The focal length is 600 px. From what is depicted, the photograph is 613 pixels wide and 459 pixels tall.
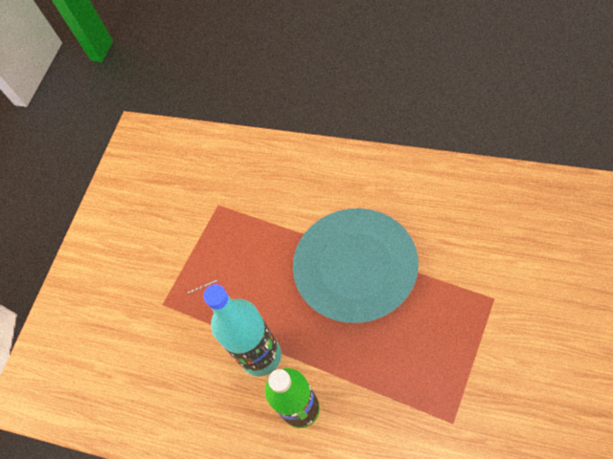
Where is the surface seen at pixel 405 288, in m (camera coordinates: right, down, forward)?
(0.179, 0.106, 1.087)

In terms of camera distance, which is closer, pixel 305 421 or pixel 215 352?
pixel 305 421

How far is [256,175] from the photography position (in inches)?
49.69

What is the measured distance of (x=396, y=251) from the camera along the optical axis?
3.700 ft

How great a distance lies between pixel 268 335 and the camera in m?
0.975

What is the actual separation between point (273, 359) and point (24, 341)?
19.82 inches

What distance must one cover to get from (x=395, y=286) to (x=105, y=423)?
56.8 cm

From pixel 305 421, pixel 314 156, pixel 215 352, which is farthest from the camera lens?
pixel 314 156

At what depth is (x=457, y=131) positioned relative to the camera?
2184 mm

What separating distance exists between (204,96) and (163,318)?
147.8 cm

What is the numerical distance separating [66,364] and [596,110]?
1.915m

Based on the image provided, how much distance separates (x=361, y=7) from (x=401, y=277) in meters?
1.764

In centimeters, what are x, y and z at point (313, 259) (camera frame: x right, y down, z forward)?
(1.4, 5.7, 114.5)

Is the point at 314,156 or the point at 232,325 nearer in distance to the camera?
the point at 232,325

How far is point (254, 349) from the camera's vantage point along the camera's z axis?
3.079 ft

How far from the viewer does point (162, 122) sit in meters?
1.364

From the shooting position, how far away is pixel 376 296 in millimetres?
1094

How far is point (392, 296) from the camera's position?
1.085 metres

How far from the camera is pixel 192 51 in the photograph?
255.7 cm

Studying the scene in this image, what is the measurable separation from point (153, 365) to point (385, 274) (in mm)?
456

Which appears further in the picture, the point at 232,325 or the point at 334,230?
the point at 334,230

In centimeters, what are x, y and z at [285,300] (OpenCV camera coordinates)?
(-3.8, 13.3, 112.3)

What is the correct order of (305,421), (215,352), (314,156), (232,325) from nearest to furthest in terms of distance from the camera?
(232,325), (305,421), (215,352), (314,156)
